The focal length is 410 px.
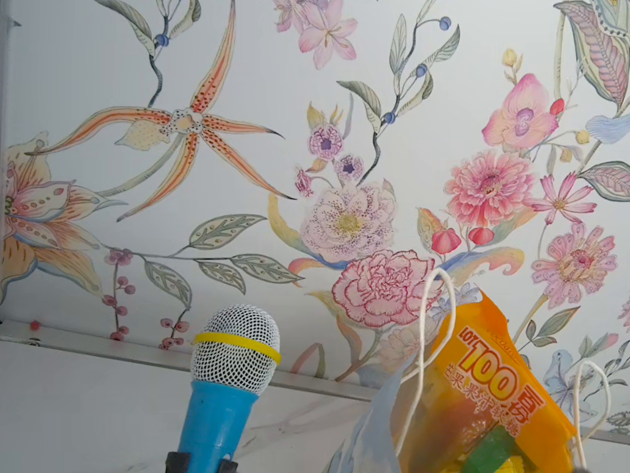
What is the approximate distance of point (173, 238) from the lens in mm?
523

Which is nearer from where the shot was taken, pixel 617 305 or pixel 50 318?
pixel 50 318

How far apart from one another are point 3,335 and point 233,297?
241 mm

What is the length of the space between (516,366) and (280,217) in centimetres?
33.1

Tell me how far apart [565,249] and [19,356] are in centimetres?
69.2

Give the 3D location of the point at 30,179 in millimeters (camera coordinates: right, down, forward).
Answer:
(-270, -49, 482)

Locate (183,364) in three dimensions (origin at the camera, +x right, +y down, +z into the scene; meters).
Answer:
(-0.163, 0.157, 0.580)

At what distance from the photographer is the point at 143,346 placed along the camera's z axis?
58.5 centimetres

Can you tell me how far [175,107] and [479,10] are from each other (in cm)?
31.8

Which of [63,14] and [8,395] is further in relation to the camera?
[8,395]

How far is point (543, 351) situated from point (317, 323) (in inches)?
16.52

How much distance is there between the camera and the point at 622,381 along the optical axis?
0.72 meters

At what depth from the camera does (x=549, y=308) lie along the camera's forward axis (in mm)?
616

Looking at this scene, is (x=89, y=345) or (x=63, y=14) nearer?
(x=63, y=14)

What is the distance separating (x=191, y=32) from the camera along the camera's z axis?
0.42 meters

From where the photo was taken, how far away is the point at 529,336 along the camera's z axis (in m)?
0.65

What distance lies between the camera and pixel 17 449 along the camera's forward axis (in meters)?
0.43

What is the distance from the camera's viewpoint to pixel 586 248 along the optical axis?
559mm

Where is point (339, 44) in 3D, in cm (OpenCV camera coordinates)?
(2.9, -17.7, 42.5)

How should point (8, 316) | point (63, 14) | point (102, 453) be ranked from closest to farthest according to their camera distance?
point (63, 14) → point (102, 453) → point (8, 316)

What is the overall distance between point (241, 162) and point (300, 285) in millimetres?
170

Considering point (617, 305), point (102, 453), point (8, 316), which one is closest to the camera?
point (102, 453)

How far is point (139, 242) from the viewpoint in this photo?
0.52m
